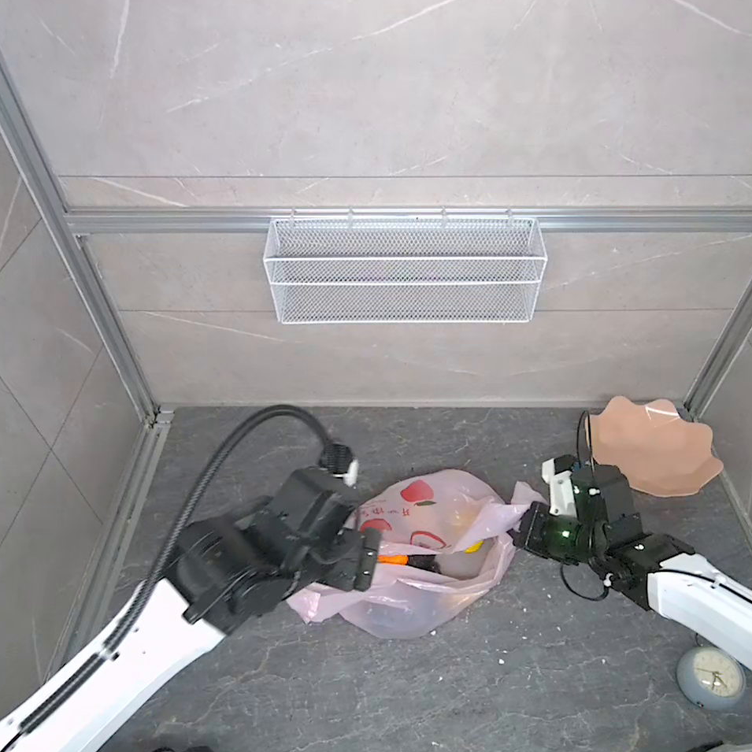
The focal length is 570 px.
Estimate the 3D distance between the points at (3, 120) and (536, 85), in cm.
74.3
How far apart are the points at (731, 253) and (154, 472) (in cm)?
113.5
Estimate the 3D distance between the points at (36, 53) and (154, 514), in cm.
70.9
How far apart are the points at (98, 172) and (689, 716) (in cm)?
120.6
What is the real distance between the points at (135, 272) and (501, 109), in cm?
66.6
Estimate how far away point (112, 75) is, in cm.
78.3
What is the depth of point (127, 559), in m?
1.005
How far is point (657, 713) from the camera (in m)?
0.838
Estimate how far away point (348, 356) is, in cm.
116.8
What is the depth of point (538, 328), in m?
1.112
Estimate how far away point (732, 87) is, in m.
0.802
